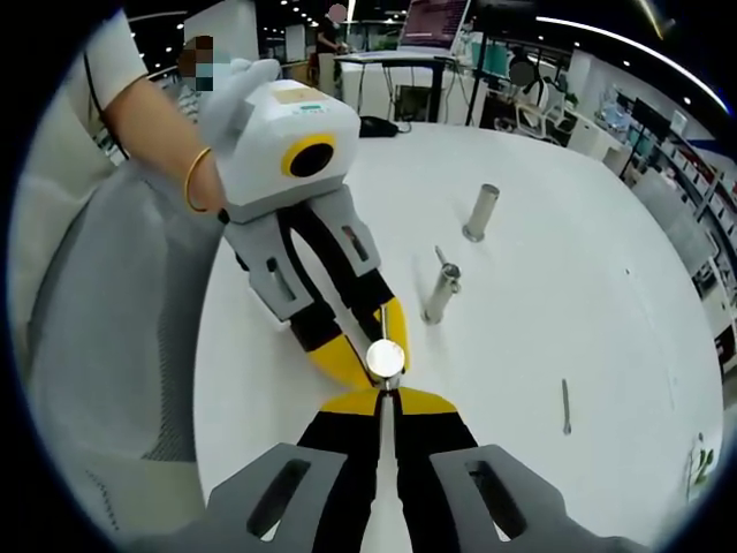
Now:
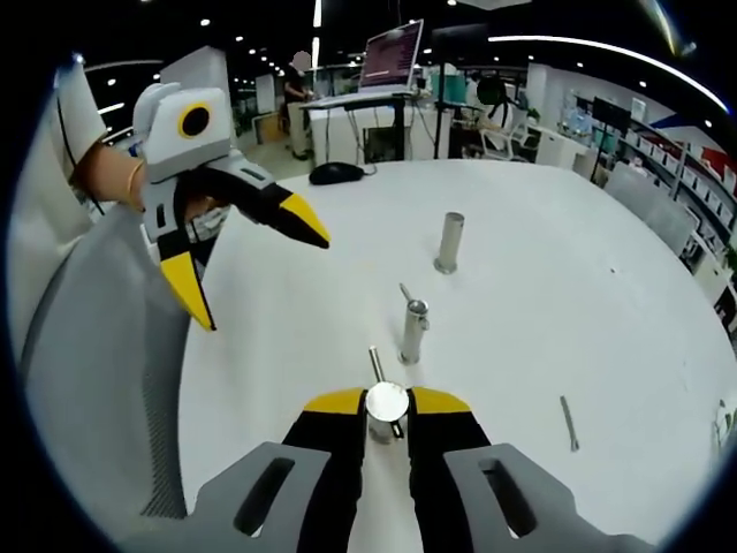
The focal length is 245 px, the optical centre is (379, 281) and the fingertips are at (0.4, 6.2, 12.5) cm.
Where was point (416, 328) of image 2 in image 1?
[445, 290]
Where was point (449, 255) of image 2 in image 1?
[479, 224]
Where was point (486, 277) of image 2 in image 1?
[511, 251]
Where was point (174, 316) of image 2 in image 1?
[195, 254]
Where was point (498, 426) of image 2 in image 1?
[497, 402]
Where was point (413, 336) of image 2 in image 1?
[441, 298]
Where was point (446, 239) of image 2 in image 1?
[479, 209]
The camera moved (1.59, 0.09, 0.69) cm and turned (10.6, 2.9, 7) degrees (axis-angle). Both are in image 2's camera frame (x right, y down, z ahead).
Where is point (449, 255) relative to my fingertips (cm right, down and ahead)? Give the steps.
Match in image 1: (479, 224)
Lens distortion: small
Corrected for the turn = (479, 224) rotated by (-10.6, -2.9, -7) degrees = (458, 260)
Shift in x = 458 - 449 = 9 px, too small to triangulate
Estimated depth: about 24.7 cm
Right of the camera: about 7.3 cm
Down from the camera: about -2.8 cm
From the fingertips = (right, down, depth) - fingertips = (7.3, -2.8, 24.7) - (0.4, 6.2, 12.5) = (6.9, -9.0, 12.2) cm
Between the fingers? no
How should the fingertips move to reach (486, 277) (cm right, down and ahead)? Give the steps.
Match in image 1: (511, 251)
Lens distortion: too large to triangulate
Estimated depth: about 25.7 cm
Right of the camera: about 12.0 cm
Down from the camera: about -0.6 cm
From the fingertips = (right, down, depth) - fingertips = (12.0, -0.6, 25.7) - (0.4, 6.2, 12.5) = (11.6, -6.8, 13.2) cm
Between the fingers? no
